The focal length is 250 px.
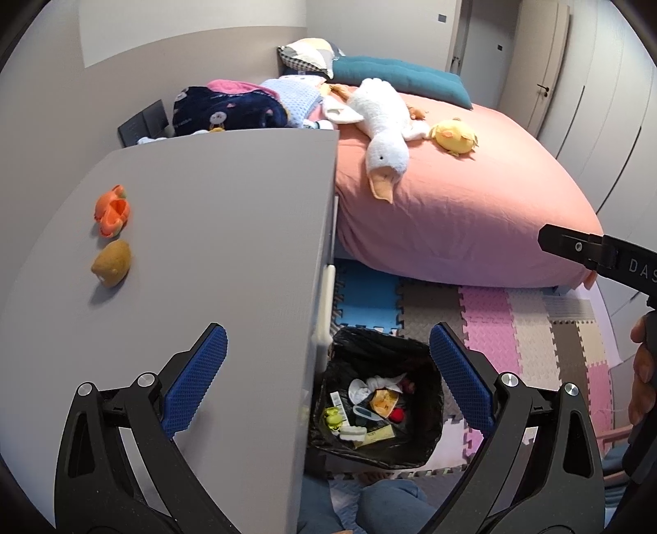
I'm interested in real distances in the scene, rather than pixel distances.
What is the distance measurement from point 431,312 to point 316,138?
2.868 ft

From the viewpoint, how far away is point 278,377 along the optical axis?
0.14m

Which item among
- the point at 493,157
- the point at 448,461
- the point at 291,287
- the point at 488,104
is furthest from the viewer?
the point at 488,104

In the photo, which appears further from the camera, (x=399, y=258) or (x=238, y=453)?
(x=399, y=258)

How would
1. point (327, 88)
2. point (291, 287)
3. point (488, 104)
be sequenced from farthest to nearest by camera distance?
point (488, 104) > point (327, 88) > point (291, 287)

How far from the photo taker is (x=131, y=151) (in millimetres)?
334

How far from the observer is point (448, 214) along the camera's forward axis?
761 millimetres

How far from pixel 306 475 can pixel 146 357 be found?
28.58 inches

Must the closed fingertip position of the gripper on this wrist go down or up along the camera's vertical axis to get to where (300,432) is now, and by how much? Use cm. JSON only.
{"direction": "down", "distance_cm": 6.3}

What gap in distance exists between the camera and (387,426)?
678 mm

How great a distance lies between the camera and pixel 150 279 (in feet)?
0.57

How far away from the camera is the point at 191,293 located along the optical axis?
16.8 centimetres

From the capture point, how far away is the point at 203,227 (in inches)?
8.29

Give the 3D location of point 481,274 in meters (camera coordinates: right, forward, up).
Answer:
(0.648, 0.947, -0.052)

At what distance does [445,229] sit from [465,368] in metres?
0.82

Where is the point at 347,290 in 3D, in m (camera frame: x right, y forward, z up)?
(0.072, 1.037, -0.115)

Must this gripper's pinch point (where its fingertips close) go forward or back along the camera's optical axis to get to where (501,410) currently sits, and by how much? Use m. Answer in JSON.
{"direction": "back", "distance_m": 0.078}

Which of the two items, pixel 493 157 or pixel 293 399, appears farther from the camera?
pixel 493 157

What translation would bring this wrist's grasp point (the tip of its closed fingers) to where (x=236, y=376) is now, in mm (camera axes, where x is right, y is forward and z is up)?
(-57, 5, -35)

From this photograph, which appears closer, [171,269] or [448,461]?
[171,269]

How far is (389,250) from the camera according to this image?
0.89 m

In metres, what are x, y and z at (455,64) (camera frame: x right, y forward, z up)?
(1.929, 2.618, 3.028)

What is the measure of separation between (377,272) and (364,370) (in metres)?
0.46

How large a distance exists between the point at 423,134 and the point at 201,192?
99.9 cm

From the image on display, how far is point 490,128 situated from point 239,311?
1.74m

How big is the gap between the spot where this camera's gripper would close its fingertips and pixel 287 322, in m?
0.04

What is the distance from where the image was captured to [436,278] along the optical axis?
3.254 feet
